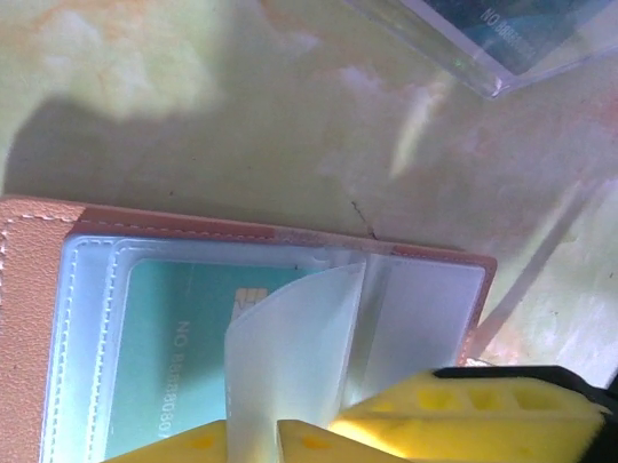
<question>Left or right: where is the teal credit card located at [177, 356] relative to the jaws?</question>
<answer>In the photo, the teal credit card located at [177, 356] is found to the left of the gripper.</answer>
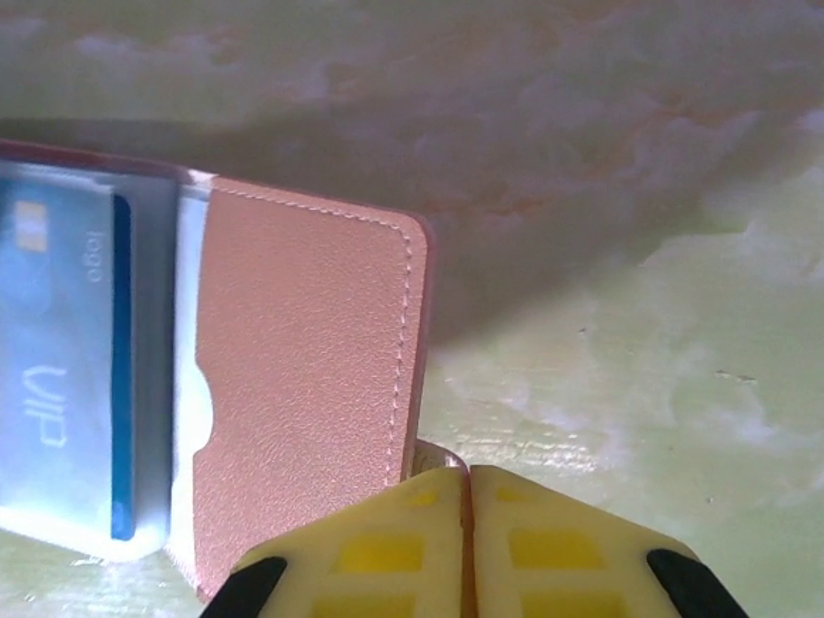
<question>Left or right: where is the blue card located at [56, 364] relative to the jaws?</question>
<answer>In the photo, the blue card located at [56, 364] is found to the left of the gripper.</answer>
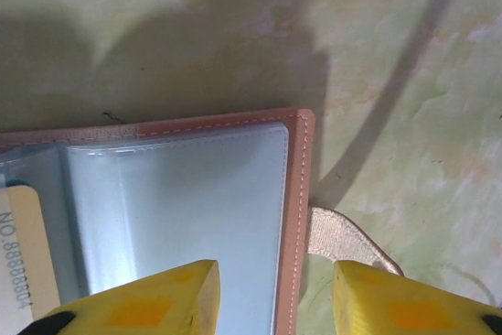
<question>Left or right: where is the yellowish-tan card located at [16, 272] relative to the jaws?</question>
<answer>In the photo, the yellowish-tan card located at [16, 272] is found to the left of the gripper.</answer>
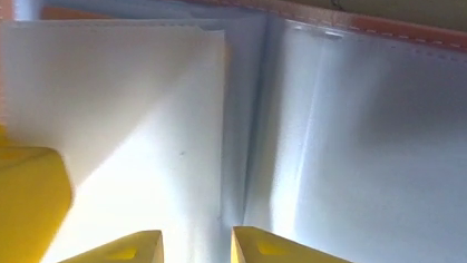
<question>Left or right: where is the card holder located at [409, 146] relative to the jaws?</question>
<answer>In the photo, the card holder located at [409, 146] is found to the right of the gripper.</answer>
